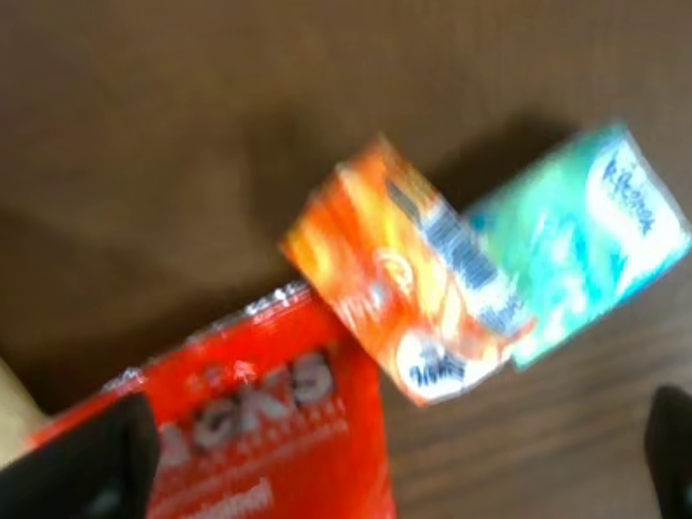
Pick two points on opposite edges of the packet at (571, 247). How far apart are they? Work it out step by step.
True span ≈ 5.7 cm
Endpoints: (523, 174), (613, 309)
Span in the image = sqrt((613 - 523)^2 + (309 - 174)^2) = 162 px
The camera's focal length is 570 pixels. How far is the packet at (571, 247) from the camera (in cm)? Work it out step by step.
Distance from the camera = focal length * true span / span in the image = 570 * 5.7 / 162 = 20.1 cm
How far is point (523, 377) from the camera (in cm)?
21.8
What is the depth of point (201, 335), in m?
0.21
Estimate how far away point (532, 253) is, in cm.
19.1
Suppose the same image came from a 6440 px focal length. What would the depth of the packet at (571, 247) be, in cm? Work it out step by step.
Distance from the camera = focal length * true span / span in the image = 6440 * 5.7 / 162 = 226.6 cm
